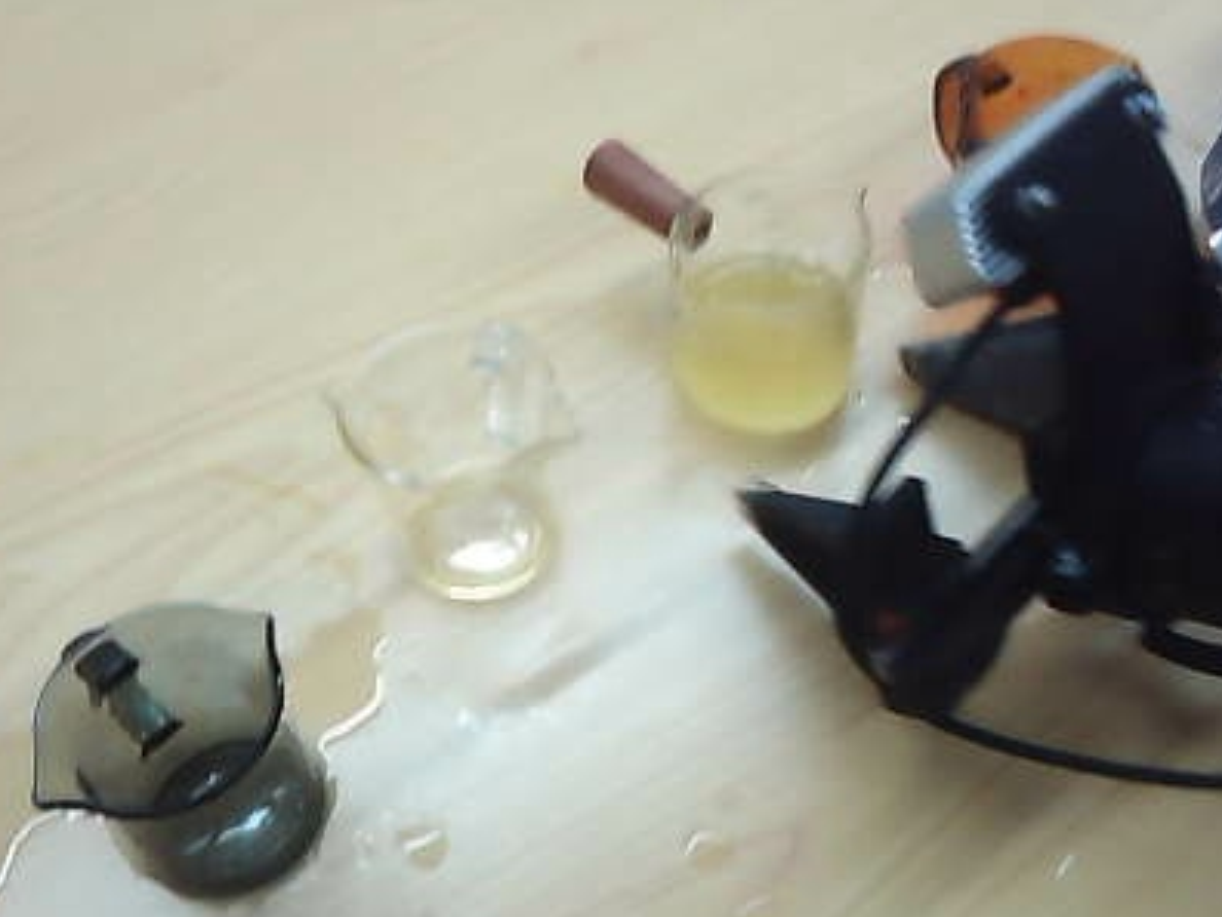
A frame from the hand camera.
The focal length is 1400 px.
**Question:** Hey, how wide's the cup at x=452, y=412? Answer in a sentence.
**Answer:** The breadth of the cup at x=452, y=412 is about 6.5cm.

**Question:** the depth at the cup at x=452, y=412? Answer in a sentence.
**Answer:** From the viewpoint of this photo, the cup at x=452, y=412 is 45.7cm away.

